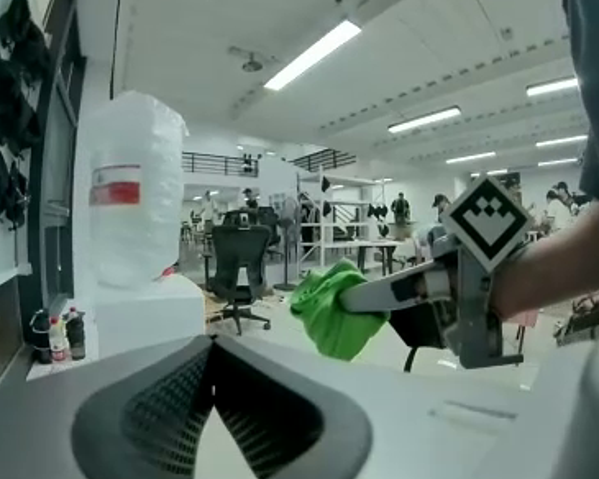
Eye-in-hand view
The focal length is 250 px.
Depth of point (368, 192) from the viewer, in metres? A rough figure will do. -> 5.00 metres
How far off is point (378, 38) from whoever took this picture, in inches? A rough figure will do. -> 85 inches
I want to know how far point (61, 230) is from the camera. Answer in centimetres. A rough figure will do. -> 128 centimetres
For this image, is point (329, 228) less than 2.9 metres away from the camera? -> no
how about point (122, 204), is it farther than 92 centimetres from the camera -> no
